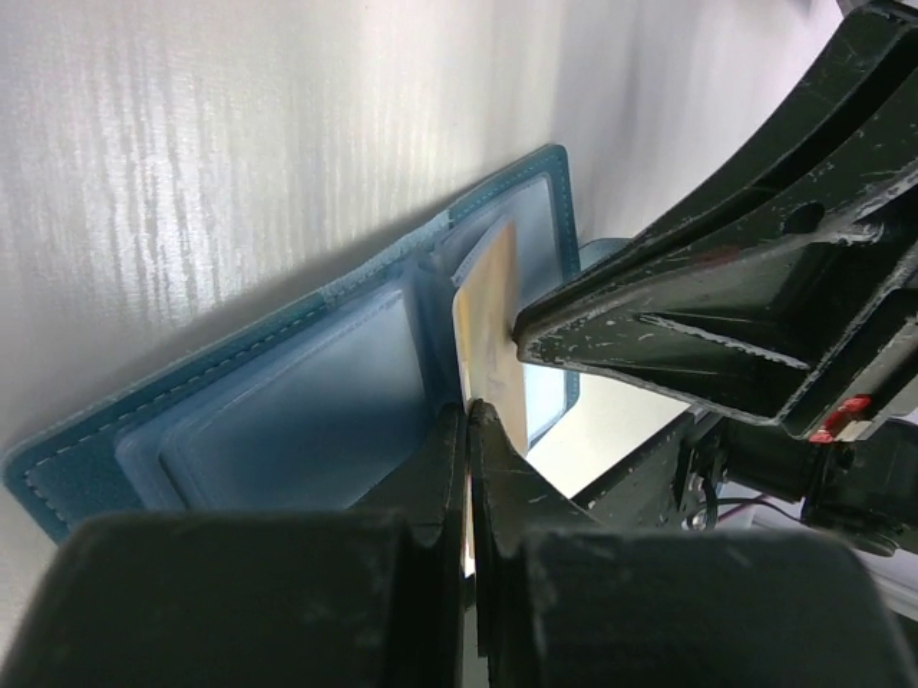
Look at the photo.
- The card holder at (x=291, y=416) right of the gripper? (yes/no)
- No.
